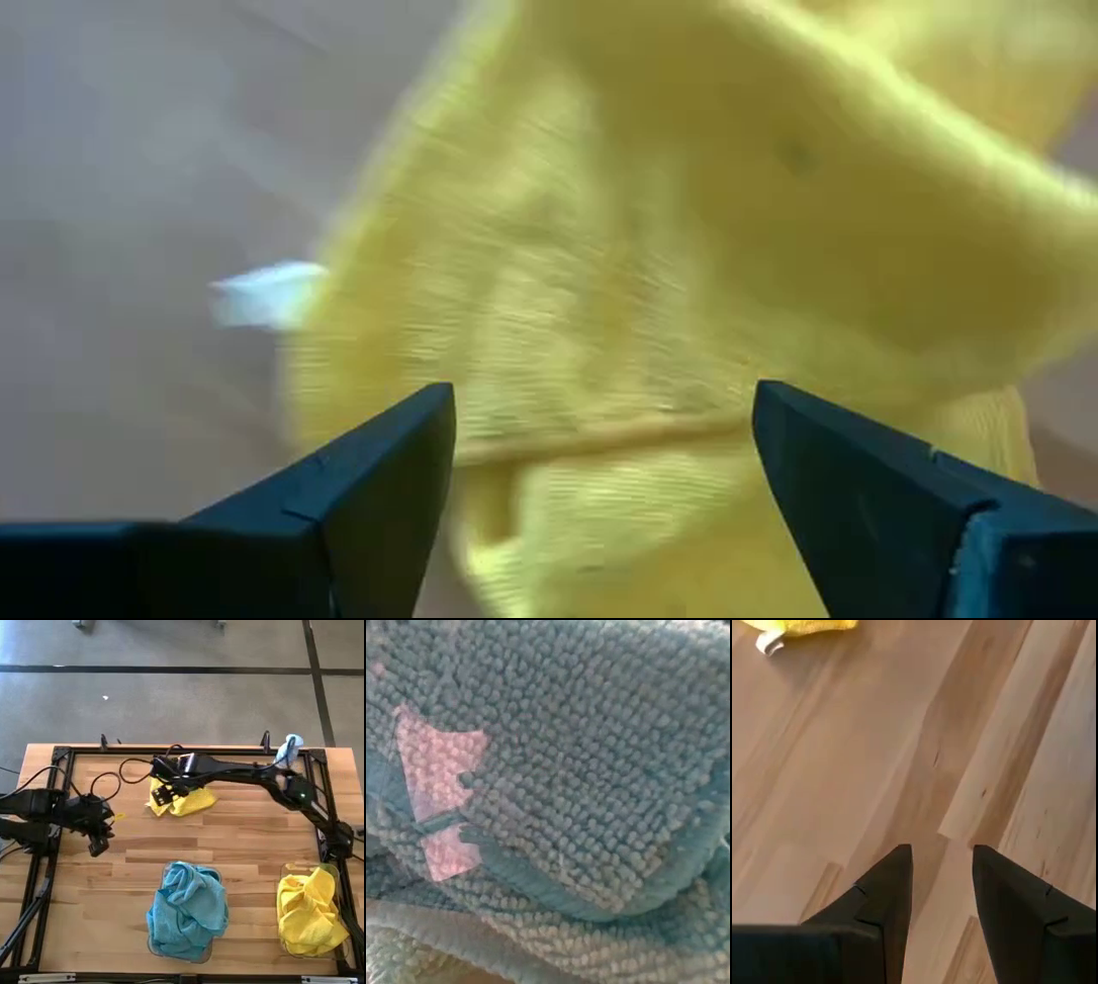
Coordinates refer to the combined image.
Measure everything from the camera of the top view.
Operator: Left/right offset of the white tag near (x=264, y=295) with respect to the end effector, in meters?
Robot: left 0.104 m
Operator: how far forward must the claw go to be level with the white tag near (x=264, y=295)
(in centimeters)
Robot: 6.9 cm
